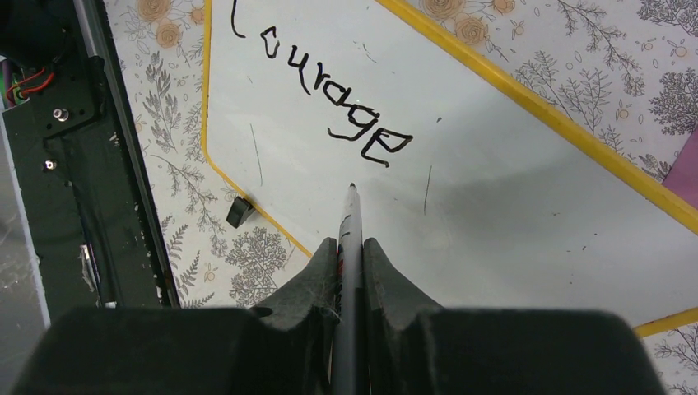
**Question:** I'd like to know which is nearer the camera: the spot at pixel (76, 33) or the spot at pixel (560, 127). Tell me briefly.
**Answer:** The spot at pixel (560, 127) is nearer the lens.

**Question:** If I'm looking through this camera, how far away is the spot at pixel (612, 354) (cm)? Roughly is fine. Tell me briefly.
**Answer:** It's about 3 cm away.

**Question:** Estimate how far from the lens the spot at pixel (306, 205) is. Measure in cm. Roughly is fine. Tell me briefly.
**Answer:** The spot at pixel (306, 205) sits about 27 cm away.

**Question:** What is the distance between the camera and the spot at pixel (179, 247) (cm)? Roughly is fine. Tell me briefly.
**Answer:** I'd estimate 35 cm.

**Question:** How far away does the spot at pixel (596, 70) sit from the point where this was shot (cm)? Roughly is fine. Tell me briefly.
**Answer:** Maybe 31 cm.

**Question:** Work out how far the spot at pixel (660, 43) is from the camera's viewpoint. Measure in cm. Roughly is fine. Tell me briefly.
**Answer:** Roughly 31 cm.

**Question:** Kindly provide the distance between the spot at pixel (596, 70) and the spot at pixel (179, 247). Measure in cm. Roughly is fine. Tell me briefly.
**Answer:** My estimate is 42 cm.

**Question:** How far does the spot at pixel (660, 43) sit from the spot at pixel (306, 205) (cm)? Roughly is fine. Tell me briefly.
**Answer:** Around 34 cm.

